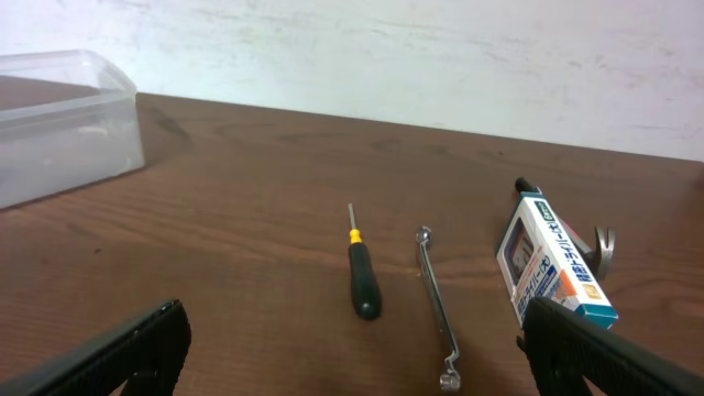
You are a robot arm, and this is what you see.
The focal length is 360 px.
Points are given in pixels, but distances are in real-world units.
Between point (332, 119) and point (304, 164), what's the distance?
=> 15.6 cm.
Of point (526, 130) and point (304, 164), which is a longer way from the camera?
=> Point (526, 130).
Tell me how far into the scene point (332, 119) sits, measured from the camera.
=> 60.2 cm.
